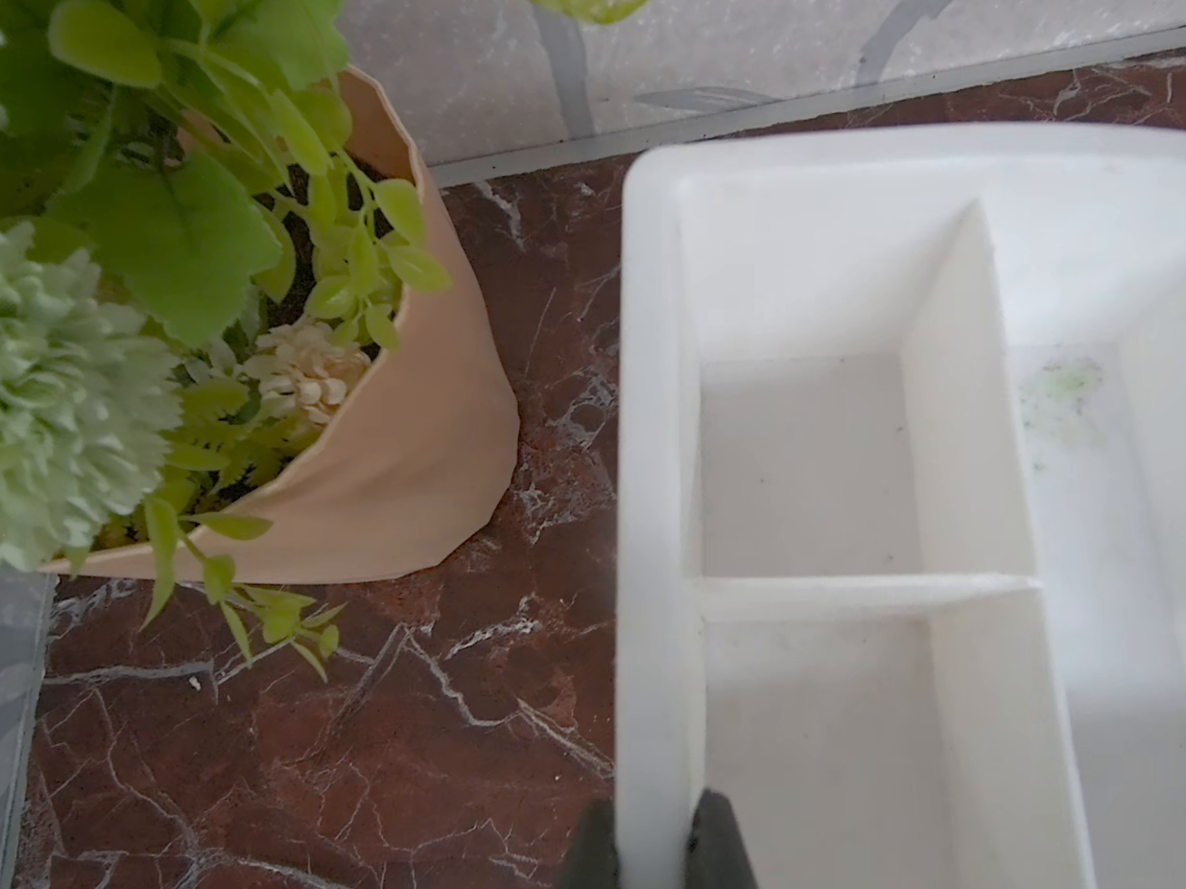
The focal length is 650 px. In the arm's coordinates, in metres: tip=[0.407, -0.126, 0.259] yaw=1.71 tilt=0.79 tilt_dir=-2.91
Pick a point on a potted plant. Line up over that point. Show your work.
Potted plant: at (115, 329)
Where the gripper would land: (659, 831)
Offset right in the picture: about -0.103 m
Offset up in the picture: about 0.080 m
Picture right, in the arm's axes = (cos(yaw), sin(yaw)) = (cos(1.71), sin(1.71)) = (-0.139, 0.990)
Picture up, in the arm's axes = (-sin(yaw), cos(yaw)) = (-0.990, -0.139)
Move = offset right * picture right + offset up * picture up = -0.103 * (-0.139, 0.990) + 0.080 * (-0.990, -0.139) = (-0.065, -0.113) m
New position = tip + move = (0.407, -0.126) + (-0.065, -0.113) = (0.342, -0.239) m
Length of the move = sqrt((-0.065)^2 + (-0.113)^2) = 0.130 m
Lined up before the move (within 0.02 m)? 0.130 >= 0.02, so no
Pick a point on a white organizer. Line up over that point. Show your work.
White organizer: at (1100, 540)
Where the gripper would land: (659, 831)
Offset right in the picture: about 0.103 m
Offset up in the picture: about 0.050 m
Picture right, in the arm's axes = (cos(yaw), sin(yaw)) = (cos(1.71), sin(1.71)) = (-0.139, 0.990)
Picture up, in the arm's axes = (-sin(yaw), cos(yaw)) = (-0.990, -0.139)
Move = offset right * picture right + offset up * picture up = 0.103 * (-0.139, 0.990) + 0.050 * (-0.990, -0.139) = (-0.064, 0.095) m
New position = tip + move = (0.407, -0.126) + (-0.064, 0.095) = (0.343, -0.031) m
Length of the move = sqrt((-0.064)^2 + 0.095^2) = 0.115 m
Lined up before the move (within 0.02 m)? 0.115 >= 0.02, so no
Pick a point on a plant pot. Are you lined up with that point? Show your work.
Plant pot: at (396, 484)
Where the gripper would land: (659, 831)
Offset right in the picture: about -0.111 m
Offset up in the picture: about 0.089 m
Picture right, in the arm's axes = (cos(yaw), sin(yaw)) = (cos(1.71), sin(1.71)) = (-0.139, 0.990)
Picture up, in the arm's axes = (-sin(yaw), cos(yaw)) = (-0.990, -0.139)
Move = offset right * picture right + offset up * picture up = -0.111 * (-0.139, 0.990) + 0.089 * (-0.990, -0.139) = (-0.073, -0.122) m
New position = tip + move = (0.407, -0.126) + (-0.073, -0.122) = (0.334, -0.248) m
Length of the move = sqrt((-0.073)^2 + (-0.122)^2) = 0.142 m
Lined up (within 0.02 m)? 0.142 >= 0.02, so no
